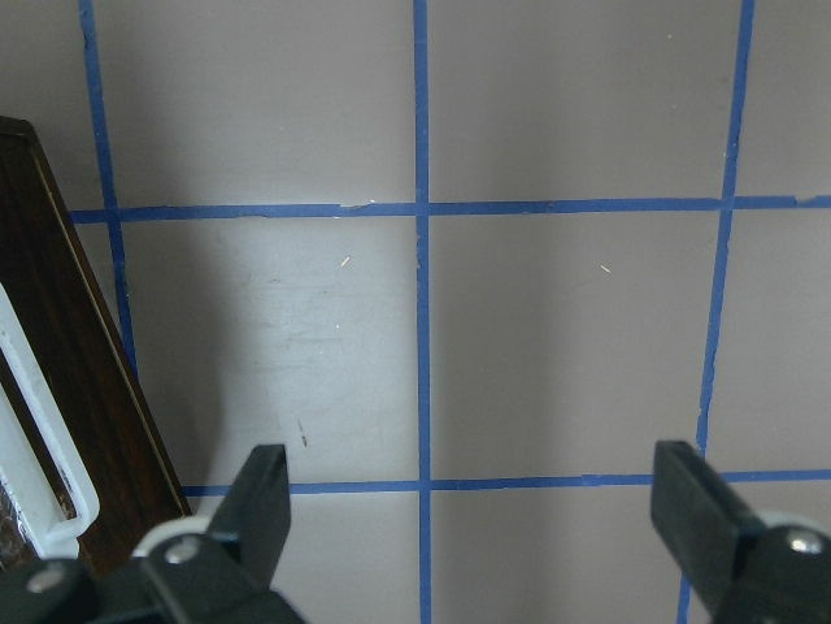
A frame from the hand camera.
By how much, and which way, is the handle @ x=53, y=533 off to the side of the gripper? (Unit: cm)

I'd say 22.6 centimeters to the left.

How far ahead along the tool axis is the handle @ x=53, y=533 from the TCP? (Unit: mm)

Approximately 157 millimeters.

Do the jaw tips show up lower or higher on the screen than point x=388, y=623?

In the shot, the jaw tips appear higher than point x=388, y=623.

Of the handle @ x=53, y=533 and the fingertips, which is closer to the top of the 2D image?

The fingertips are closer to the top edge than the handle @ x=53, y=533.

